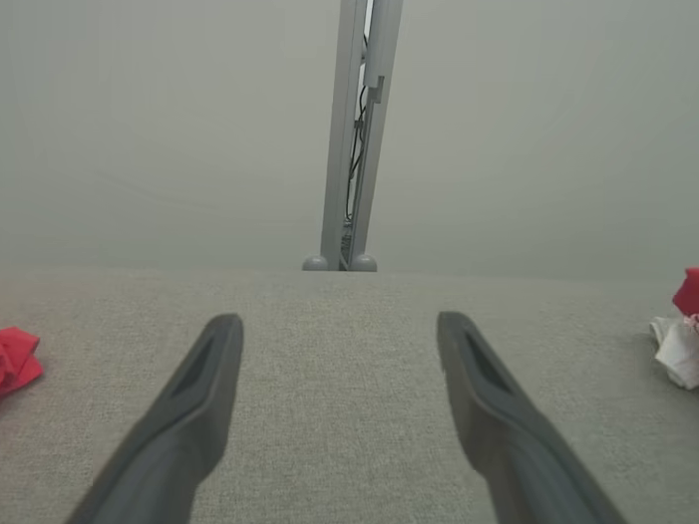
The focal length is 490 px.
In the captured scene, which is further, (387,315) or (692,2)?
(692,2)

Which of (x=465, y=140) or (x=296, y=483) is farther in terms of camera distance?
(x=465, y=140)

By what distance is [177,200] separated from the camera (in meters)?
0.669

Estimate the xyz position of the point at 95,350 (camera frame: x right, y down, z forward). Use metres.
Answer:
(-0.155, 0.054, 0.298)

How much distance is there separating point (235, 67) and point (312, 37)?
0.330ft

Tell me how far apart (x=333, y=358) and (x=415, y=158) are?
1.483 feet

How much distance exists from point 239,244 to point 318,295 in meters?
0.346

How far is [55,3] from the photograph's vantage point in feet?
1.775

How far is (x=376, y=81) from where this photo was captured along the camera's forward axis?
643 mm

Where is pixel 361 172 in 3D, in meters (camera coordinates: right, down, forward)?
(0.016, -0.125, 0.699)

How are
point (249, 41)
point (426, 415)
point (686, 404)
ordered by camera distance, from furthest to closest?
point (249, 41)
point (686, 404)
point (426, 415)

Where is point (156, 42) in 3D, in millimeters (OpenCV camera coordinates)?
(-228, -259, 576)

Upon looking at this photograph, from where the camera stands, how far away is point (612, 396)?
0.306 meters

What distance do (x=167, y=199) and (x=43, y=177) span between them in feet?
0.508

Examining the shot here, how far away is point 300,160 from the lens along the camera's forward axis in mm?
668

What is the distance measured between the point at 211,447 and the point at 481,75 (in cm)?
67.0

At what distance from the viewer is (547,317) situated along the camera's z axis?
39.8 cm

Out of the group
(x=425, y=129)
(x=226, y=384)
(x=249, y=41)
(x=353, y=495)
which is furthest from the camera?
(x=425, y=129)

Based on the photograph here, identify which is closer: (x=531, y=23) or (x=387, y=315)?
(x=387, y=315)

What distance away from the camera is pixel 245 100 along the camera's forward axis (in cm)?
62.1

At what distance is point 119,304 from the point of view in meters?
0.354

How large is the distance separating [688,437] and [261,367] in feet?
0.818

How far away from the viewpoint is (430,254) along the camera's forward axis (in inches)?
30.60
